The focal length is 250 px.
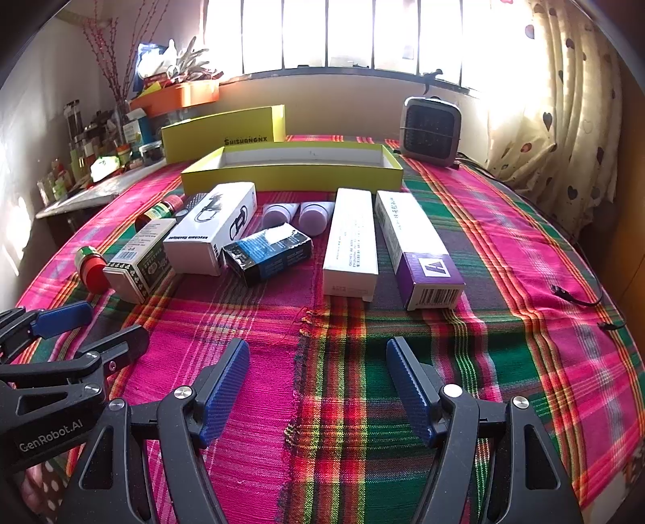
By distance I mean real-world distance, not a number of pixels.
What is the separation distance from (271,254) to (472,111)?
0.809 metres

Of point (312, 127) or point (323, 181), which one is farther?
point (312, 127)

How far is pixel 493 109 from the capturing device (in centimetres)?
45.2

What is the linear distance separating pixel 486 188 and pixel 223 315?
438 millimetres

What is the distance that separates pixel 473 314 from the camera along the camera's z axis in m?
0.141

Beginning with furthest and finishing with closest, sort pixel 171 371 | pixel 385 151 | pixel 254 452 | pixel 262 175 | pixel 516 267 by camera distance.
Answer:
pixel 385 151 > pixel 262 175 > pixel 516 267 > pixel 171 371 > pixel 254 452

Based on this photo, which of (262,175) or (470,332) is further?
(262,175)

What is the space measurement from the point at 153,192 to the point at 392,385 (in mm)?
419

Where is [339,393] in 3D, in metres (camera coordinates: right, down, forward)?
(0.009, 0.054, 0.108)

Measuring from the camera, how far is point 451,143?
367 millimetres

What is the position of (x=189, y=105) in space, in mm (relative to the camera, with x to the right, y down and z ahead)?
(-366, -481, 500)

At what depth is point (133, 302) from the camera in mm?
145

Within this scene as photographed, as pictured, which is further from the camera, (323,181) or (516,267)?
(323,181)

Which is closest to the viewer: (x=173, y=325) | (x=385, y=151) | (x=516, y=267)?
(x=173, y=325)

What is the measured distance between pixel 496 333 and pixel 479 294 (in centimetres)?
4.0

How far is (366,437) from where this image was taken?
90mm

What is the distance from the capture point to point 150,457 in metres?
0.073

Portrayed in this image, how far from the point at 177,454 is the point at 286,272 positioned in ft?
0.452

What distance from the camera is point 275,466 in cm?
8.0

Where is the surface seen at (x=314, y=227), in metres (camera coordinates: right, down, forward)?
(-0.005, -0.040, 0.197)

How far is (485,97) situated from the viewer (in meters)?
0.505

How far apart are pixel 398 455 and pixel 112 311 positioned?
0.207 metres

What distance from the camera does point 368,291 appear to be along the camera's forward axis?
147mm
